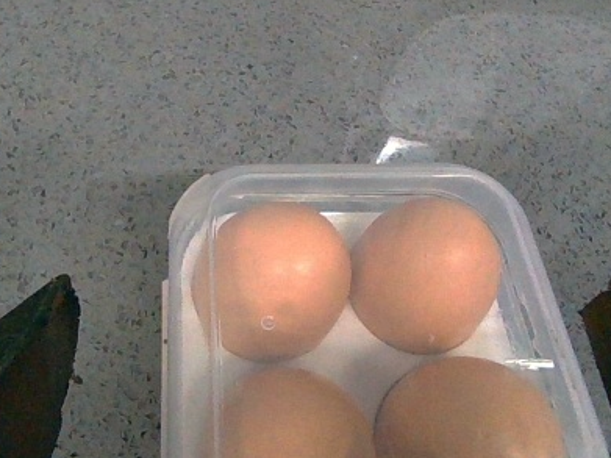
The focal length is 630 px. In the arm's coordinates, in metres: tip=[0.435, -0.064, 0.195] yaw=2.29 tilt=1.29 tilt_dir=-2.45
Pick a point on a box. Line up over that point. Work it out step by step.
Box: at (521, 335)
Where the gripper would land: (291, 414)
Gap right in the picture ≈ 0.060 m
Gap up in the picture ≈ 0.026 m
Picture right, in the arm's axes = (cos(yaw), sin(yaw)) = (cos(2.29), sin(2.29)) = (-0.659, 0.752)
Picture up, in the arm's axes = (-sin(yaw), cos(yaw)) = (-0.752, -0.659)
Move = gap right * picture right + gap up * picture up = 0.060 * (-0.659, 0.752) + 0.026 * (-0.752, -0.659) = (-0.059, 0.028) m
New position = tip + move = (0.435, -0.064) + (-0.059, 0.028) = (0.376, -0.036) m
Distance to move = sqrt((-0.059)^2 + 0.028^2) = 0.065 m
Lined up before the move (within 0.02 m)? 0.065 >= 0.02, so no
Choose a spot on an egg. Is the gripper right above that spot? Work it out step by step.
Egg: at (427, 260)
Where the gripper would land: (291, 414)
Gap right in the picture ≈ 0.036 m
Gap up in the picture ≈ 0.041 m
Picture right, in the arm's axes = (cos(yaw), sin(yaw)) = (cos(2.29), sin(2.29)) = (-0.659, 0.752)
Picture up, in the arm's axes = (-sin(yaw), cos(yaw)) = (-0.752, -0.659)
Move = gap right * picture right + gap up * picture up = 0.036 * (-0.659, 0.752) + 0.041 * (-0.752, -0.659) = (-0.055, 0.000) m
New position = tip + move = (0.435, -0.064) + (-0.055, 0.000) = (0.380, -0.064) m
Distance to move = sqrt((-0.055)^2 + 0.000^2) = 0.055 m
Lined up (within 0.02 m)? 0.055 >= 0.02, so no
